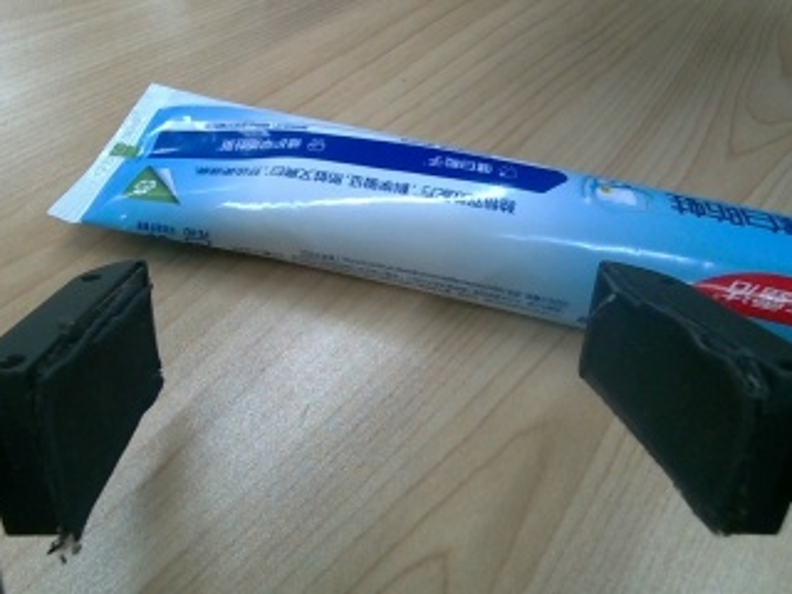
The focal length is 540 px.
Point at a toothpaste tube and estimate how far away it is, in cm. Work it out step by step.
Location: (488, 228)
Edge pixels: (450, 294), (479, 154)
Size in the image = √((479 - 450)² + (294 - 154)²) = 143 px
Real size ≈ 3.5 cm
Distance = focal length · real size / size in the image = 540 · 3.5 / 143 = 13.2 cm
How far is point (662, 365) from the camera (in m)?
0.079
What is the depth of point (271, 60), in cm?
19.3
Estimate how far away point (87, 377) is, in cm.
7.4
